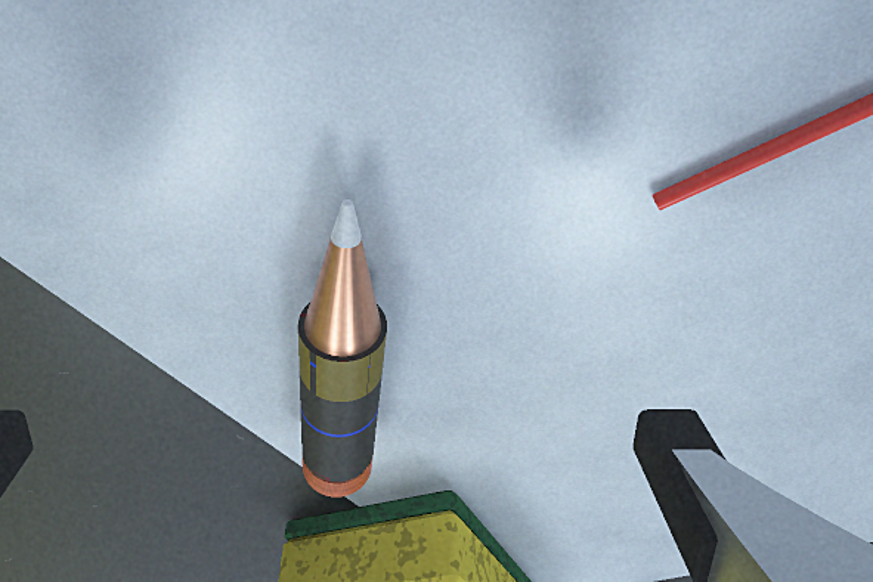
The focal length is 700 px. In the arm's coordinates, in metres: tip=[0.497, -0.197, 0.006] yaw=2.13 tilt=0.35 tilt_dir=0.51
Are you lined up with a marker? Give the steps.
Marker: at (340, 365)
Going straight down, the gripper lands at: (343, 321)
Offset right in the image ≈ -0.001 m
Offset up in the image ≈ -0.010 m
Image right, in the arm's axes = (cos(yaw), sin(yaw)) = (cos(2.13), sin(2.13)) = (-0.531, 0.848)
Image up, in the arm's axes = (-sin(yaw), cos(yaw)) = (-0.848, -0.531)
Move = offset right × image right + offset up × image up = -0.001 × (-0.531, 0.848) + (-0.010) × (-0.848, -0.531) = (0.009, 0.004) m
Goal = tip + move = (0.497, -0.197) + (0.009, 0.004) = (0.506, -0.193) m
Length of the move = √(0.009² + 0.004²) = 0.010 m
Lined up (within 0.02 m)? 0.010 < 0.02, so yes
